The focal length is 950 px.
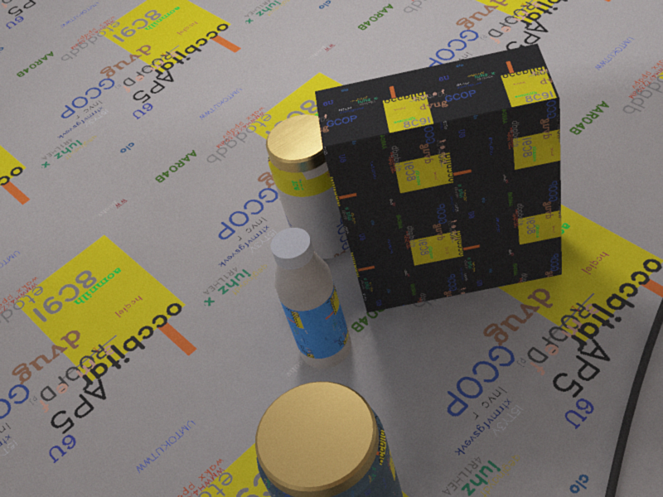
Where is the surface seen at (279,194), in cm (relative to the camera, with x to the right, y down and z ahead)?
(-4.5, -4.7, 82.0)

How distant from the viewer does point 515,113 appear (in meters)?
0.666

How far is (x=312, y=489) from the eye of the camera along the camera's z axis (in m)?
0.591

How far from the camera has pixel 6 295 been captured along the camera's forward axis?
91.5 cm

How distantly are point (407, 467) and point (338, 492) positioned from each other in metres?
0.133

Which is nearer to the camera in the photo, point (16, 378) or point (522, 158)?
point (522, 158)

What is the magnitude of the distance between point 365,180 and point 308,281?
8.7 cm

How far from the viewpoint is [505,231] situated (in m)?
0.758

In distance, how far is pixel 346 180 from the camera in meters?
0.698

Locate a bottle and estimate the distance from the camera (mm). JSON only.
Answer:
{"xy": [309, 300], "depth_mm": 722}

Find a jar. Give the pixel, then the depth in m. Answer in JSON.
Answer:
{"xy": [306, 184], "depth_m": 0.788}

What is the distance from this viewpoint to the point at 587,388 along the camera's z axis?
2.404 feet

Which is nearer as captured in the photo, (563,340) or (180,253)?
(563,340)

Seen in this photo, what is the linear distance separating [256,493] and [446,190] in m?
0.273

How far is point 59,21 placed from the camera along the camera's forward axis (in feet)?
3.970

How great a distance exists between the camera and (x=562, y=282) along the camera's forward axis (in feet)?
2.630

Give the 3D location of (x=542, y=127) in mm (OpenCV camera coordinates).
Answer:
(150, -86, 678)

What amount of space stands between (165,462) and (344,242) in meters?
0.246

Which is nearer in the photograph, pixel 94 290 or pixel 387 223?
pixel 387 223
